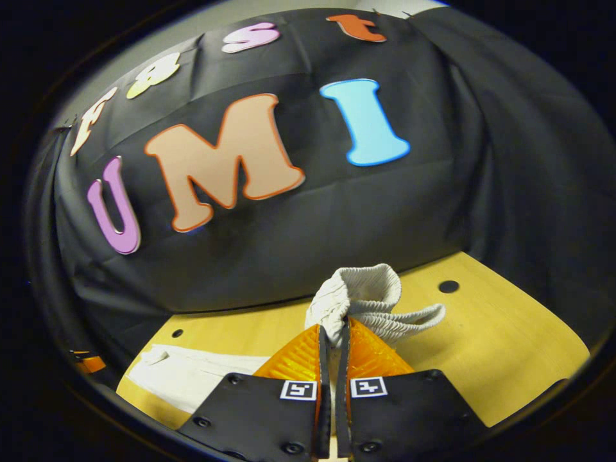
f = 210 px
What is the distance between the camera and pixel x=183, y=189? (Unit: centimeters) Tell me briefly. In camera coordinates, pixel x=183, y=189 has a depth of 52.0 cm.
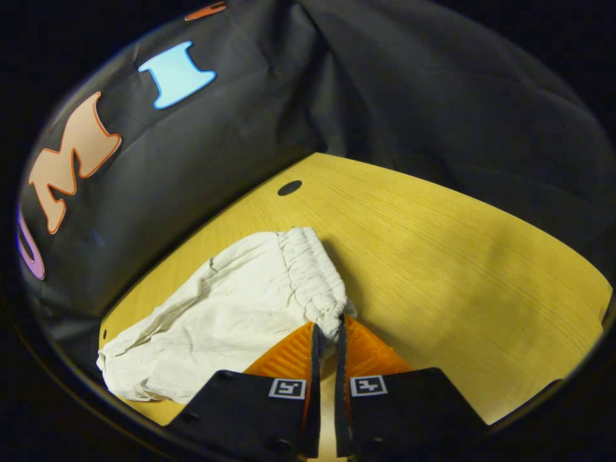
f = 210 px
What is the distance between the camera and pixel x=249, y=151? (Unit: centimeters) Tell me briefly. In camera coordinates, pixel x=249, y=151 has a depth of 58.5 cm.
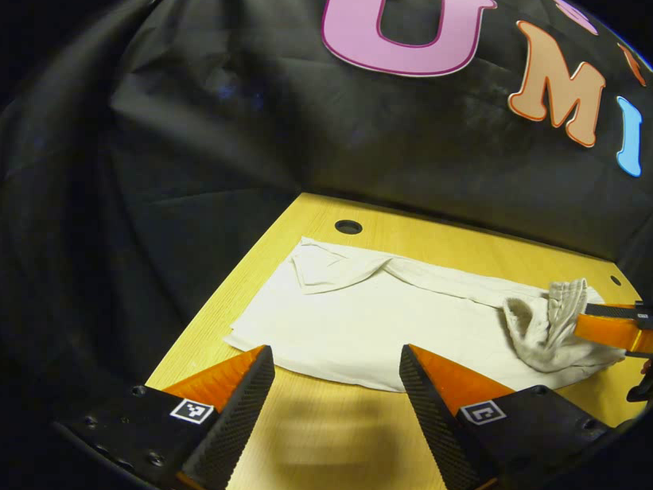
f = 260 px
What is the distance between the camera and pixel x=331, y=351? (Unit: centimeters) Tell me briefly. In camera coordinates, pixel x=331, y=351 has a depth of 26.1 cm.
